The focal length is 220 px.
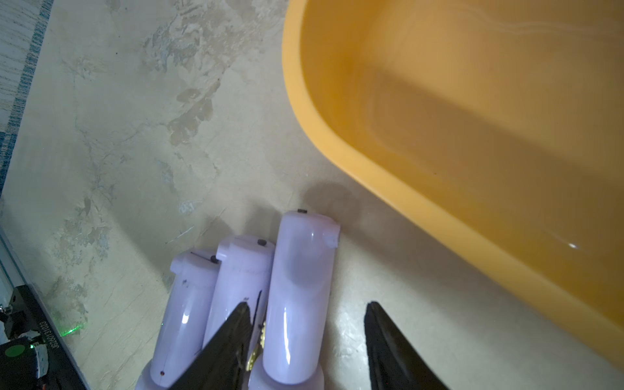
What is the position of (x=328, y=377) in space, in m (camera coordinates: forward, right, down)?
(0.152, 0.014, 0.119)

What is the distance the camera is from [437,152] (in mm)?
125

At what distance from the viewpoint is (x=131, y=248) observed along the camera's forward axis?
0.759 feet

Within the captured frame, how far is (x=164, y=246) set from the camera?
0.701 ft

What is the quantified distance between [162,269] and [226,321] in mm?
175

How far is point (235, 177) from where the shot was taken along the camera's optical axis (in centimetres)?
18.3

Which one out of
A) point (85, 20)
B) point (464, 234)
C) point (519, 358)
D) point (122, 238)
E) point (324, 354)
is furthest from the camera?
point (85, 20)

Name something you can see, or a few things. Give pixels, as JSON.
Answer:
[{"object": "tray", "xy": [416, 175]}]

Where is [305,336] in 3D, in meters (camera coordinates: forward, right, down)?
(0.128, -0.002, 0.078)

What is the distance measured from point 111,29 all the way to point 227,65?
186 mm

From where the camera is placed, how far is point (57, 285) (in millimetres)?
287

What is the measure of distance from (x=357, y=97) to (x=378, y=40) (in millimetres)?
35

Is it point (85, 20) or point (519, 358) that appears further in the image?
point (85, 20)

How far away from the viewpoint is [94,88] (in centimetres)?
26.4

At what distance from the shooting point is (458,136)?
12.2 centimetres

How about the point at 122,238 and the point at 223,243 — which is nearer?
the point at 223,243

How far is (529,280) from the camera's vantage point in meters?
0.056

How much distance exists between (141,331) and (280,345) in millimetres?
188
